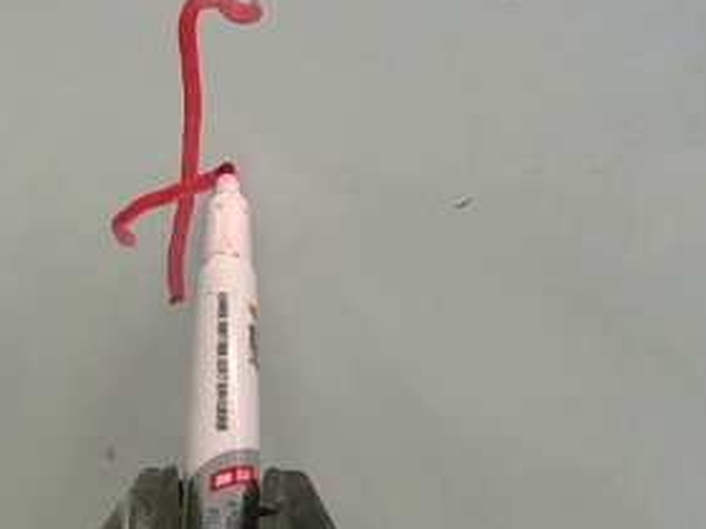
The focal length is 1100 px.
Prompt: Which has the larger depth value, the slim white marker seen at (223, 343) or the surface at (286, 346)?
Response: The surface at (286, 346).

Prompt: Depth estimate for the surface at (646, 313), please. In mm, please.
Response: 205 mm.

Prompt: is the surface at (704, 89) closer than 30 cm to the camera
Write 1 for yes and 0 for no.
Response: 1

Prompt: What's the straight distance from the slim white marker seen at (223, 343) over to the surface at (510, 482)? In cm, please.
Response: 8.5 cm.

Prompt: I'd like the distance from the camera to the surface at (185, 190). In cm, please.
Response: 20.7 cm.

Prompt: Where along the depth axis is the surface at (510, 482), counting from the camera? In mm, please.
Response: 219 mm.

